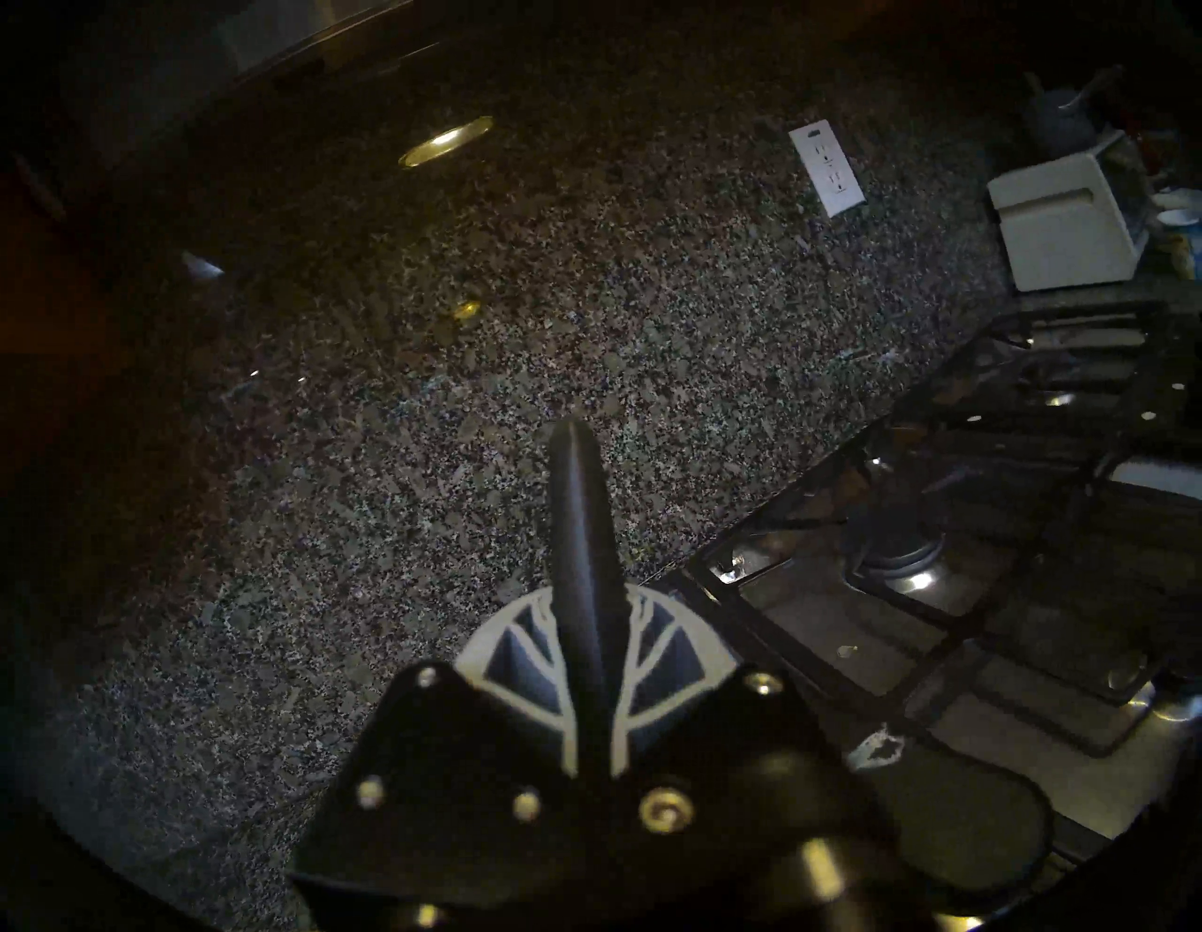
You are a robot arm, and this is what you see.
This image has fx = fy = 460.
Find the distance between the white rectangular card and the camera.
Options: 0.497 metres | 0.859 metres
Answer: 0.497 metres
